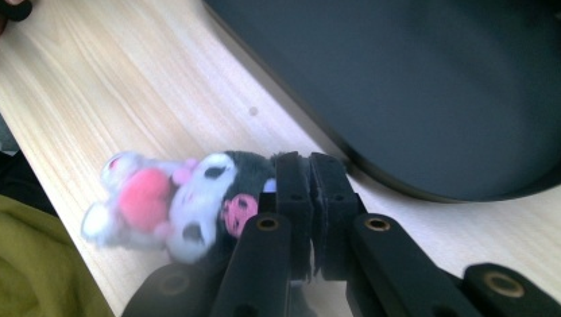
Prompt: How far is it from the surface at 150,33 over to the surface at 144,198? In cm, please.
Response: Around 15.1 cm.

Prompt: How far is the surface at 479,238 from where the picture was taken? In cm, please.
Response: Around 15.9 cm.

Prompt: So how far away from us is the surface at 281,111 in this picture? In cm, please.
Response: Around 19.3 cm.

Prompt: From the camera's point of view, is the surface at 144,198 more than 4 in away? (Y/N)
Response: Y.

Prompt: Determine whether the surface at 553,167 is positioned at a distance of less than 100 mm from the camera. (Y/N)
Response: N.

